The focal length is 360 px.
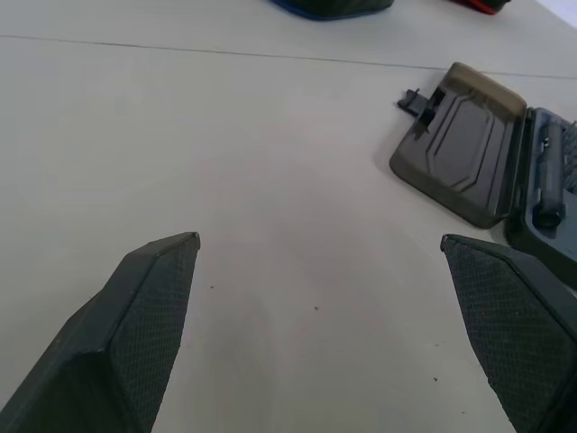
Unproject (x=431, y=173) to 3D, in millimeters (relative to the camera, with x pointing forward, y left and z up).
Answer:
(236, -95, 30)

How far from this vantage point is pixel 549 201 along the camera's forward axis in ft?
0.745

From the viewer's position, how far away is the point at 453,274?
96mm

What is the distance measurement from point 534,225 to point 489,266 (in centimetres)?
17.8

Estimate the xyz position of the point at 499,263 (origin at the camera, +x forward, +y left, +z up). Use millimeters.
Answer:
(75, -45, -10)

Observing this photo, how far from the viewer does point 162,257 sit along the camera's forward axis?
0.252ft

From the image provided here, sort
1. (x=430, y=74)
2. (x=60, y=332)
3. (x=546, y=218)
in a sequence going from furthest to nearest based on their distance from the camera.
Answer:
1. (x=430, y=74)
2. (x=546, y=218)
3. (x=60, y=332)

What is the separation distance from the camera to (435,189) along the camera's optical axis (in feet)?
0.767

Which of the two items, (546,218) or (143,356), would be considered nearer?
(143,356)

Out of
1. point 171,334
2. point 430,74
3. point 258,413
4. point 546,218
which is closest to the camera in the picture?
point 171,334

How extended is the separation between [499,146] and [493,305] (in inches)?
10.10

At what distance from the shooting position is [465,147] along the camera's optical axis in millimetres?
272

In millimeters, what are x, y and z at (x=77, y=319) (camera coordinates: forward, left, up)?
(61, 37, -17)

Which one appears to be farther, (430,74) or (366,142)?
(430,74)

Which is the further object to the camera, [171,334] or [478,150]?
[478,150]

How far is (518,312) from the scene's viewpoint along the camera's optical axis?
0.069m

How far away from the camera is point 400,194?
22.9 centimetres

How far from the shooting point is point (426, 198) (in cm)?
23.4

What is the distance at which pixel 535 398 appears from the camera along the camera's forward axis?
0.063m

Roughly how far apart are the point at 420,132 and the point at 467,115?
0.243 feet

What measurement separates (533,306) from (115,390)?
0.075 meters

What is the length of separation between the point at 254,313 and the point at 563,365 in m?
0.107

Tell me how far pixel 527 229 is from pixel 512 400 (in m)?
0.182
